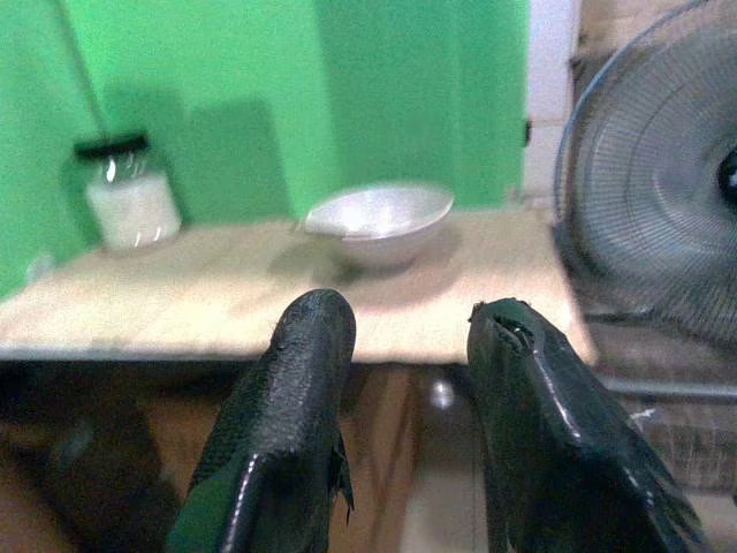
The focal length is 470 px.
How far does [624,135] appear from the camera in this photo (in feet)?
1.888

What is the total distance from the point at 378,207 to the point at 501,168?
170mm

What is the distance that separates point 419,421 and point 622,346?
455 millimetres

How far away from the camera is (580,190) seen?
630 millimetres

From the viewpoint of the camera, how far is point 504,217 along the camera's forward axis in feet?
1.868

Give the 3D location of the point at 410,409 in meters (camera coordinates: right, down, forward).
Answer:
(0.072, 0.250, 0.886)

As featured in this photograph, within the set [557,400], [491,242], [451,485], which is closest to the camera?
[557,400]

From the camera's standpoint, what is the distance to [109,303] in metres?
0.500

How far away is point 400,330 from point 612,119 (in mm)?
423

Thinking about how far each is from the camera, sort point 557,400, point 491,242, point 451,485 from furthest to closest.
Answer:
point 451,485 > point 491,242 > point 557,400

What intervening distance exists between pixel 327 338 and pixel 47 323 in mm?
518

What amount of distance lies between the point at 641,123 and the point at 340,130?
1.223 feet

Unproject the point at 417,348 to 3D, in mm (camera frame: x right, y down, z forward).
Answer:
(33, 53, 348)

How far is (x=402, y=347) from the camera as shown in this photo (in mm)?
352

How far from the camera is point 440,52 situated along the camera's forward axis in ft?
1.769

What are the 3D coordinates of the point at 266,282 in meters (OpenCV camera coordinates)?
(-0.111, 0.005, 0.491)

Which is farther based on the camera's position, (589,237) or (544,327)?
(589,237)

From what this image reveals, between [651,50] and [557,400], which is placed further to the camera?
[651,50]

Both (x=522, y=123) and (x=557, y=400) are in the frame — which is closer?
(x=557, y=400)

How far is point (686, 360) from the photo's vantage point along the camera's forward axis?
681mm

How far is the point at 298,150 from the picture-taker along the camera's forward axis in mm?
626

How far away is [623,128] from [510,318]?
1.977ft

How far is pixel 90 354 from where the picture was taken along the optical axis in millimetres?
423
